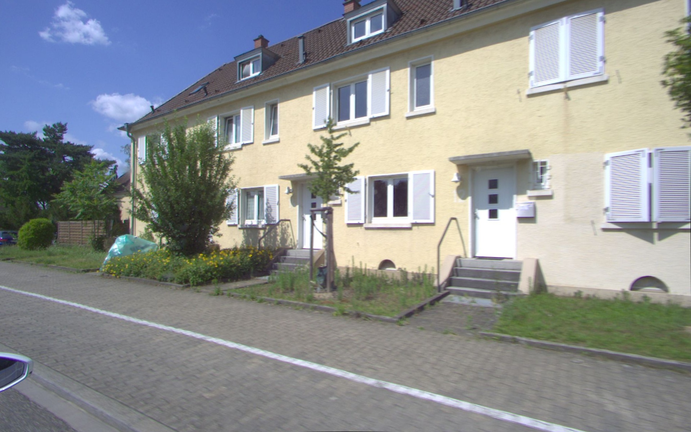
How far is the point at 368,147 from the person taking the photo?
1031 cm

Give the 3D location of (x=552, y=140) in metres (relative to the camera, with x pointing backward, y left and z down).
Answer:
(-7.71, -4.52, -1.71)

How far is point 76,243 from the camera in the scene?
1954 cm

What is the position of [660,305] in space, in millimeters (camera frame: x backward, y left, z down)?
(-6373, -5674, 1435)

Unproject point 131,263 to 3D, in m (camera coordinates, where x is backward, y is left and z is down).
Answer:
(-10.12, 6.14, 1.12)

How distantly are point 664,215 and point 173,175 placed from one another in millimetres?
11138

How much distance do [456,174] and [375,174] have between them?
242 centimetres

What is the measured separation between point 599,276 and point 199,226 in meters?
10.1

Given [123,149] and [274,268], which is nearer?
[274,268]

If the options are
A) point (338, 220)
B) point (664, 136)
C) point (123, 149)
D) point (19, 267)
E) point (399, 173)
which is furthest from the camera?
point (123, 149)

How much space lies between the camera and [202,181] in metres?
10.6

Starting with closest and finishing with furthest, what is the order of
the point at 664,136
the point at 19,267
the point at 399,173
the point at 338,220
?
the point at 664,136
the point at 399,173
the point at 338,220
the point at 19,267

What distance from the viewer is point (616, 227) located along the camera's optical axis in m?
7.02

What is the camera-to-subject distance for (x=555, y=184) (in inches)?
302

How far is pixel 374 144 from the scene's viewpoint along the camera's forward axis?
33.5 ft

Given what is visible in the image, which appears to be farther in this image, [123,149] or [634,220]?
[123,149]

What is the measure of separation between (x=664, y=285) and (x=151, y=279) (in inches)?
455

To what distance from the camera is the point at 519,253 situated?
26.3ft

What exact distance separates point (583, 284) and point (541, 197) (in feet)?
6.38

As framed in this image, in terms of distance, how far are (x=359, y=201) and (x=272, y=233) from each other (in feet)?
12.4

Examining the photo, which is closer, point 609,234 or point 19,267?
point 609,234

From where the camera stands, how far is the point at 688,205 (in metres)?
6.44

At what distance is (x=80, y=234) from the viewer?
22300mm
